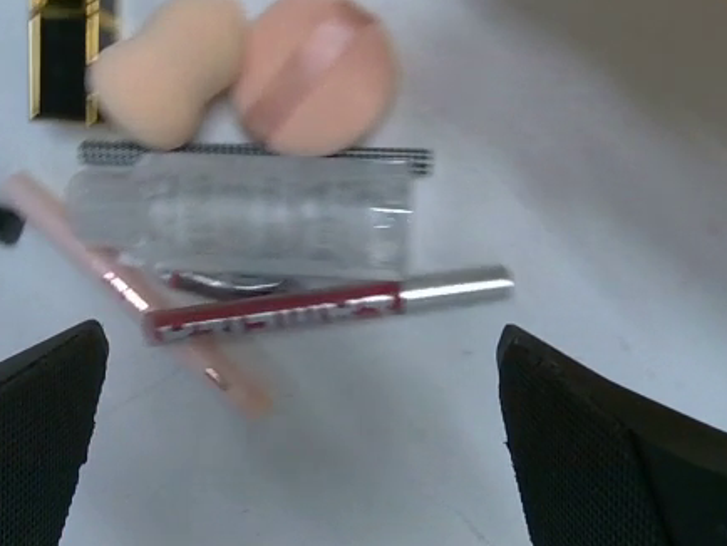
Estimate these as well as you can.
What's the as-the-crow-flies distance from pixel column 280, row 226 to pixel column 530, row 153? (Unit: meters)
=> roughly 0.096 metres
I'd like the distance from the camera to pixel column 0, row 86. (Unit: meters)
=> It's 0.239 metres away.
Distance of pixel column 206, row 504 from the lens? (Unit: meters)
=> I'd say 0.264 metres.
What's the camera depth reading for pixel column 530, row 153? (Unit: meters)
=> That's 0.240 metres.
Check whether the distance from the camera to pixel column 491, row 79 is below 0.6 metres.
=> yes
